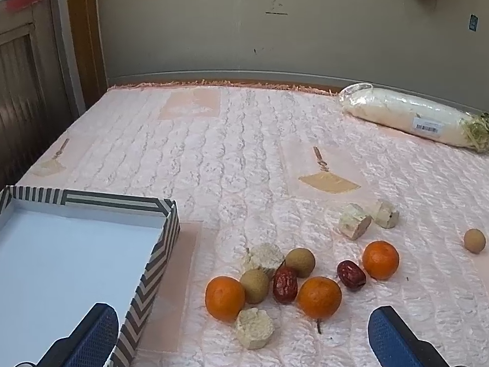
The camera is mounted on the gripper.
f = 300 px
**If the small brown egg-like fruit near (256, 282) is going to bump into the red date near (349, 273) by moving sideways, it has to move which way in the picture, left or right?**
right

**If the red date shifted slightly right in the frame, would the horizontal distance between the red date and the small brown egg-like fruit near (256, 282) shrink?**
no

